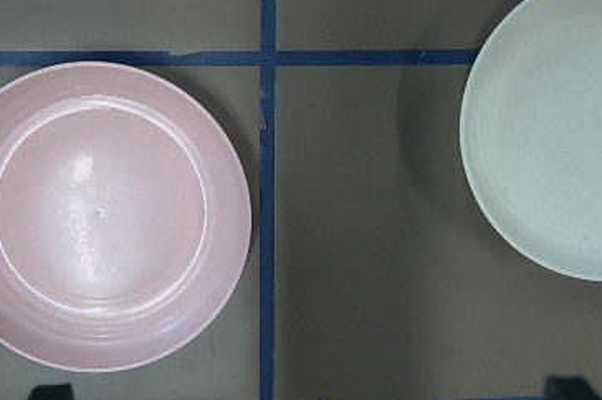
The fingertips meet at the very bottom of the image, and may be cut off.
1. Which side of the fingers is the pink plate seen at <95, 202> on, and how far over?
Left: 114 millimetres.
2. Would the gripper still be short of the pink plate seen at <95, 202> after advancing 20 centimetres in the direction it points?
Yes.
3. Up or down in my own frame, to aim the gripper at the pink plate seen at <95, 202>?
Down.
